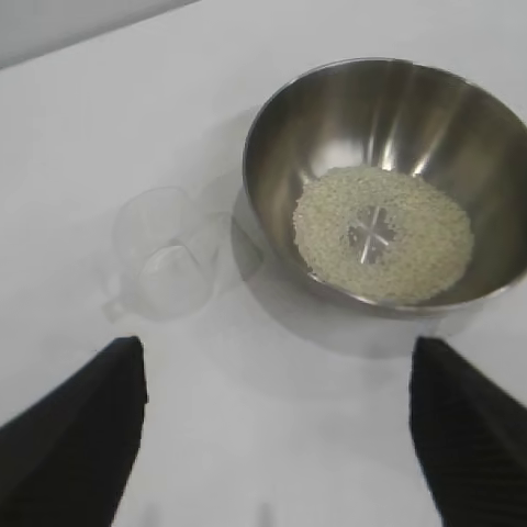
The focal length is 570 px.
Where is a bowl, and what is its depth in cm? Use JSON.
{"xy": [407, 118], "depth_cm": 47.1}
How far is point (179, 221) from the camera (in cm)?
45.6
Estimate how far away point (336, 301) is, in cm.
36.6
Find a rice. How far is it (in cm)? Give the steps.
Position in the image: (405, 258)
Edges: (293, 215), (470, 254)
Apparent size = sqrt((470 - 293)^2 + (254 - 215)^2) = 181 px
Physical size: about 14.2 cm
Distance from the camera = focal length * physical size / apparent size = 570 * 14.2 / 181 = 44.7 cm
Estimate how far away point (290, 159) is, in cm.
45.9
